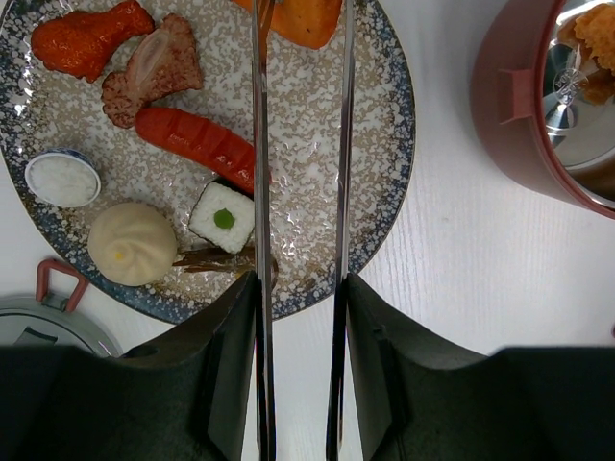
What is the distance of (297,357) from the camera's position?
1.029 ft

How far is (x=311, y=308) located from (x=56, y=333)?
0.205 m

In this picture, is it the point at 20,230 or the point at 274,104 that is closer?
the point at 274,104

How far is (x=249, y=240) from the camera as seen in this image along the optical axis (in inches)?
10.69

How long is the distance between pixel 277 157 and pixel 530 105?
0.154 meters

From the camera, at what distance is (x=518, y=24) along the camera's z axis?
7.30 inches

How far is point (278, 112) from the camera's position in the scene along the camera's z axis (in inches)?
9.95

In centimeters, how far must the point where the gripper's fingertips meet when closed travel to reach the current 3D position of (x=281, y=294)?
13.8

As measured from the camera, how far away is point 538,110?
167mm

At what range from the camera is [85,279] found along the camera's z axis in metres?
0.278

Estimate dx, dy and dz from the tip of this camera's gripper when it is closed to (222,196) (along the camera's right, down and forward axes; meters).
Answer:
(-0.055, -0.044, 0.097)

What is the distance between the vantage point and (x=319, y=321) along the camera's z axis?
30.3 centimetres

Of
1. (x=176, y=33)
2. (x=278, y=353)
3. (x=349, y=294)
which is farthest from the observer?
(x=278, y=353)

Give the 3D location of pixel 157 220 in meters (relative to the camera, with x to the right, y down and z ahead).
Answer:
(-0.105, -0.009, 0.257)

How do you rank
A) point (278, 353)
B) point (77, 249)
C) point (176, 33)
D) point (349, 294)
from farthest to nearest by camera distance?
point (278, 353)
point (77, 249)
point (176, 33)
point (349, 294)

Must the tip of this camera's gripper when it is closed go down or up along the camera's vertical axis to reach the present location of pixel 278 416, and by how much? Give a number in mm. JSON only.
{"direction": "down", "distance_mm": 143}

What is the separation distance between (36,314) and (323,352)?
0.757 ft

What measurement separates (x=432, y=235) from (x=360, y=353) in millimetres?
188

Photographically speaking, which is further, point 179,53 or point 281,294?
point 281,294

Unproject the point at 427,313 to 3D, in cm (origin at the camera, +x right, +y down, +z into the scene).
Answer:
(9.5, 6.4, 29.9)

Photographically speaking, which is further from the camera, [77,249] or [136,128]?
[77,249]

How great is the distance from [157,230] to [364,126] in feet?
0.517

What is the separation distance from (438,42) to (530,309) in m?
0.214

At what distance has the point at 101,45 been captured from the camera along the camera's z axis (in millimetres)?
225

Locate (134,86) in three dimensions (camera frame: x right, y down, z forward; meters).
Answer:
(-0.113, -0.095, 0.241)

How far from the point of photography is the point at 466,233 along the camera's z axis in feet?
0.918

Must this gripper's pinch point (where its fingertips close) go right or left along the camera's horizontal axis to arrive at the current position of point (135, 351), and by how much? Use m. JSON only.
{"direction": "left", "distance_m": 0.032}
